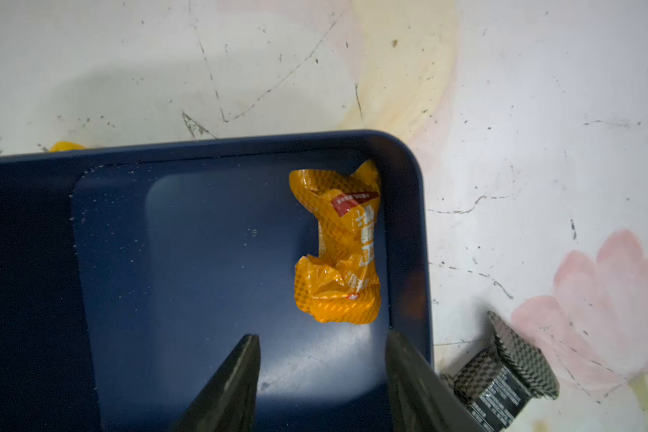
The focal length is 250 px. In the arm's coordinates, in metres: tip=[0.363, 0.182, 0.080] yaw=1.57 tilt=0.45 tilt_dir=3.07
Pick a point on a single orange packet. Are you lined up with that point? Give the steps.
Single orange packet: at (337, 249)
Where the gripper would land: (319, 306)
Error right in the image ≈ 0.011 m
Error up in the image ≈ 0.027 m
Image right, in the arm's axes = (cos(yaw), sin(yaw)) = (cos(1.57), sin(1.57)) = (0.001, 1.000)
Image up, in the arm's axes = (-sin(yaw), cos(yaw)) = (-1.000, 0.001)
Move = error right × image right + error up × image up = 0.011 × (0.001, 1.000) + 0.027 × (-1.000, 0.001) = (-0.027, 0.011) m
New position = tip + move = (0.363, 0.182) + (-0.027, 0.011) = (0.336, 0.193) m
Length of the move = √((-0.027)² + 0.011²) = 0.029 m
Lined up (within 0.02 m)? 0.029 ≥ 0.02, so no
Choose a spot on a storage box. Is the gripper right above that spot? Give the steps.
Storage box: at (179, 256)
Where the gripper would land: (319, 306)
Error right in the image ≈ -0.083 m
Error up in the image ≈ 0.021 m
Image right, in the arm's axes = (cos(yaw), sin(yaw)) = (cos(1.57), sin(1.57)) = (0.001, 1.000)
Image up, in the arm's axes = (-sin(yaw), cos(yaw)) = (-1.000, 0.001)
Move = error right × image right + error up × image up = -0.083 × (0.001, 1.000) + 0.021 × (-1.000, 0.001) = (-0.021, -0.083) m
New position = tip + move = (0.363, 0.182) + (-0.021, -0.083) = (0.342, 0.099) m
Length of the move = √((-0.021)² + (-0.083)²) = 0.086 m
Lined up (within 0.02 m)? 0.086 ≥ 0.02, so no
